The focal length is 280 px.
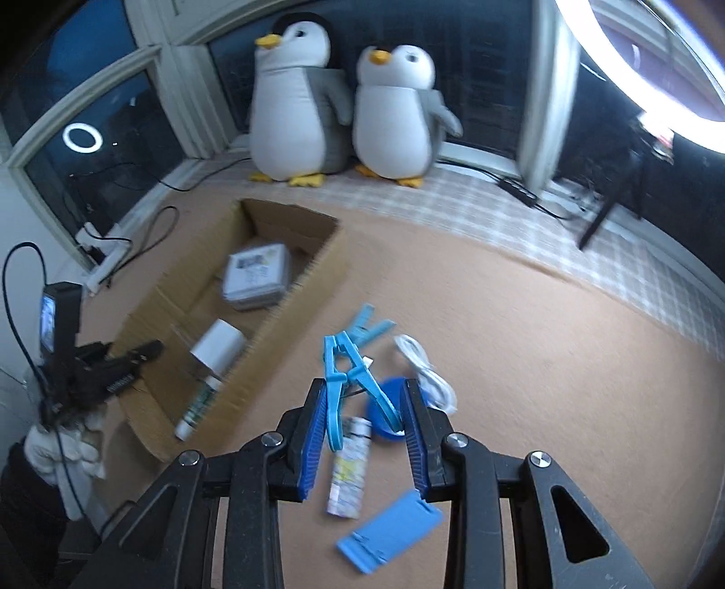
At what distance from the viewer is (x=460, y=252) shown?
11.61 inches

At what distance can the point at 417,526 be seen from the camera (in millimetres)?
164

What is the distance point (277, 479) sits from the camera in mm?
62

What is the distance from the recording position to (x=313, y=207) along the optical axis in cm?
37.1

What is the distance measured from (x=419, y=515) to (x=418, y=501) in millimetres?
12

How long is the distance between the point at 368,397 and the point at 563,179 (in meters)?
0.43

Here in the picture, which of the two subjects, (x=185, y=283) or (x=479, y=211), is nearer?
(x=185, y=283)

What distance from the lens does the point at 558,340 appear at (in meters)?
0.23

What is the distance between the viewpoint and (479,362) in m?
0.23

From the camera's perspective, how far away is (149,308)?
0.25 m

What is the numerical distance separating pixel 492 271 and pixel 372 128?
0.24 m

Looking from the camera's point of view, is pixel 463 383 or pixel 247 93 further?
pixel 247 93

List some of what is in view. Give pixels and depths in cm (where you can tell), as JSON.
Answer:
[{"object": "blue round lid", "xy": [375, 420]}, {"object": "small printed tube", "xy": [350, 467], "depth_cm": 19.1}, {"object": "box", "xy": [289, 290]}, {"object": "blue flat stand", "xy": [389, 530], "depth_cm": 16.3}, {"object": "white cable", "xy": [426, 372]}, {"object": "light blue clothes peg", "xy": [350, 376]}]

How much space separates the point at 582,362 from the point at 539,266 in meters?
0.12

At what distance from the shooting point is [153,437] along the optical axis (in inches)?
6.90

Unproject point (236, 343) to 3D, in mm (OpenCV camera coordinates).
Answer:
(-120, 27, 244)

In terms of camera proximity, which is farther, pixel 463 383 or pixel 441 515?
pixel 463 383

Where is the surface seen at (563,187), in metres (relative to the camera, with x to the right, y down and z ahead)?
(0.313, -0.200, 0.324)
